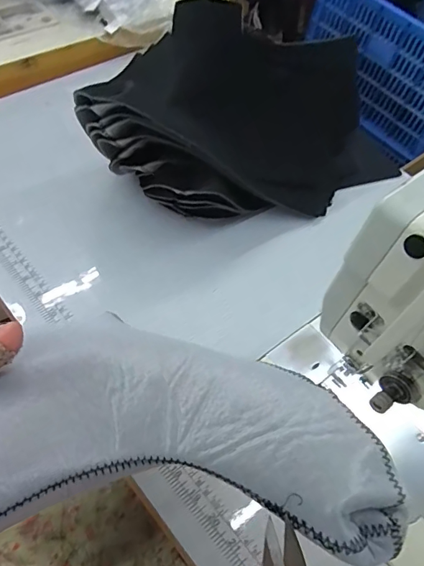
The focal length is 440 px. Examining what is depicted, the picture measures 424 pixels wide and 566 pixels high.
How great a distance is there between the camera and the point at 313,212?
579 millimetres

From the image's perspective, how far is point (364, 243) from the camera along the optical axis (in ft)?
0.930

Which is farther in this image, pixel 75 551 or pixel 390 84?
pixel 390 84

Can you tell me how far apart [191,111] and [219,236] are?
141 mm

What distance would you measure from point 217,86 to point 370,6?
1167 mm

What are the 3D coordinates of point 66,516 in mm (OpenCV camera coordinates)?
(-176, 282, 478)

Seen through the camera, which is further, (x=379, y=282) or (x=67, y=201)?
(x=67, y=201)

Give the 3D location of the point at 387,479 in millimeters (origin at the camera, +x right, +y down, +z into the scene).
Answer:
(77, 89, 193)

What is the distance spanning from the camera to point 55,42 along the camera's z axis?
683mm

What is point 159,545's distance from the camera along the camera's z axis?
55.8cm

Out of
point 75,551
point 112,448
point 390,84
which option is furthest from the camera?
point 390,84

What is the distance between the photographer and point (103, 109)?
1.424 ft

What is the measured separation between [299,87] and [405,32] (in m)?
1.025

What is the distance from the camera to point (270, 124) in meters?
0.572

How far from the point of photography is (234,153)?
58.1 cm

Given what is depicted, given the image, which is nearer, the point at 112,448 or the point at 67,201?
the point at 112,448

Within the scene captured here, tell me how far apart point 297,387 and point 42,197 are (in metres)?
0.460

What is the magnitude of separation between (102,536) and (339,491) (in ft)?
1.415

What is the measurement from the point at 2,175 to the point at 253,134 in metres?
0.319

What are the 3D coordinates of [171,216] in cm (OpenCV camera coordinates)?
(-5.2, -7.4, 53.6)

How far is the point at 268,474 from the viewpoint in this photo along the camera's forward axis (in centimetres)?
19.1

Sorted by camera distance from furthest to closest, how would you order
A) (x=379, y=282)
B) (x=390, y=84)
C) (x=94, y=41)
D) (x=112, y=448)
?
(x=390, y=84)
(x=94, y=41)
(x=379, y=282)
(x=112, y=448)

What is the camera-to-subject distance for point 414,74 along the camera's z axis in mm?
1397
